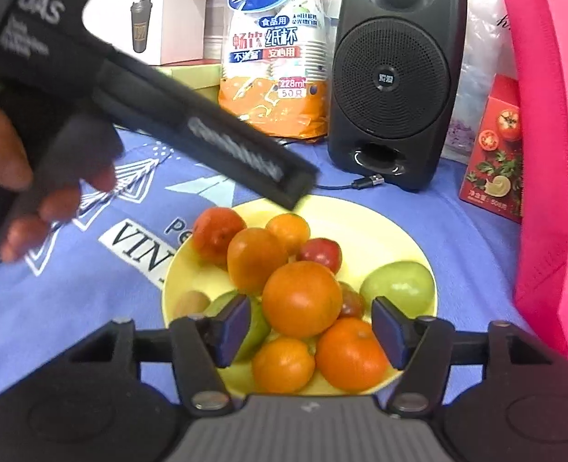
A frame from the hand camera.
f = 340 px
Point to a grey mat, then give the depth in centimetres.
Can't see any grey mat
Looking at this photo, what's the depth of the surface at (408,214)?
About 30.6 cm
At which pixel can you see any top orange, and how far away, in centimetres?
(304,299), 17.4 cm
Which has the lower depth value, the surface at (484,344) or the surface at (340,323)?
The surface at (484,344)
